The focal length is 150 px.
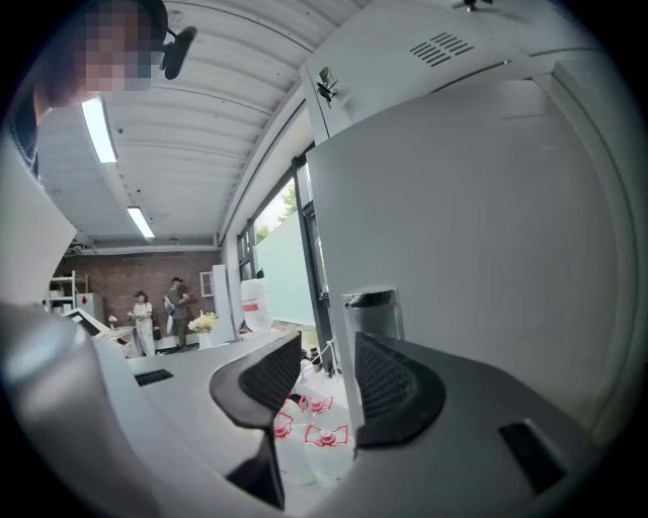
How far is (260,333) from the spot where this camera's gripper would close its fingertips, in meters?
1.405

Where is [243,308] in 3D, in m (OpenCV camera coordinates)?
(-0.750, 0.457, 1.269)

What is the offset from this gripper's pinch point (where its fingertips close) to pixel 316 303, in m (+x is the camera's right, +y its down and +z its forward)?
(-0.074, 0.342, 1.209)

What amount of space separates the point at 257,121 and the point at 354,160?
1931mm

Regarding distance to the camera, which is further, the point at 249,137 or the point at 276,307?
the point at 276,307

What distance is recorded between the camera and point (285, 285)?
1.906 metres

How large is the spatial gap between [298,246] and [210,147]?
1637 mm

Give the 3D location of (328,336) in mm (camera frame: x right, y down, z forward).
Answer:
(27, 717, 1313)

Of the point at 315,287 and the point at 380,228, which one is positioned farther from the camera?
the point at 315,287

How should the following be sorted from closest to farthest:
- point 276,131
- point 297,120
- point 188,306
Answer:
point 297,120
point 276,131
point 188,306

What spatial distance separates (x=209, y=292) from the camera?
351.6 cm

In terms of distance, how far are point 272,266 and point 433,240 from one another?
2.228 m

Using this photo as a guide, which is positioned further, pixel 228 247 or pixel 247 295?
pixel 228 247

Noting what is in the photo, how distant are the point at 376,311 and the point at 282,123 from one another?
1.750m

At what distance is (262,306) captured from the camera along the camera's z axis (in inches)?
50.35

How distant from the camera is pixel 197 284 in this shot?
133.31 inches

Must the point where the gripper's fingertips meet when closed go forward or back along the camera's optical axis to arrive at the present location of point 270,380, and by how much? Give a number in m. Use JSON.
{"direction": "back", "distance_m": 0.039}

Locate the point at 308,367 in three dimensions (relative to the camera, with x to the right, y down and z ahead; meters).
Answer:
(-0.171, 1.085, 1.323)

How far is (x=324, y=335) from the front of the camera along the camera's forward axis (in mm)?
1301

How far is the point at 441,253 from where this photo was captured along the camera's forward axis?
77 mm

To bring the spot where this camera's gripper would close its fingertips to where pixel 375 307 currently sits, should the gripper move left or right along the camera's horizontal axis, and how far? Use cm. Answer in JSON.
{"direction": "right", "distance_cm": 4.1}

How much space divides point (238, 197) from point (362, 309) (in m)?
2.713

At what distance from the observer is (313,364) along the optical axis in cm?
133.4

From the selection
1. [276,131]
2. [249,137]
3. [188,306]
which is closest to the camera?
[276,131]

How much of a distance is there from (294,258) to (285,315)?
841mm

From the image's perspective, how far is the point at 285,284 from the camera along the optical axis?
74.97 inches

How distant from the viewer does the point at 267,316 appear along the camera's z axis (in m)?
1.296
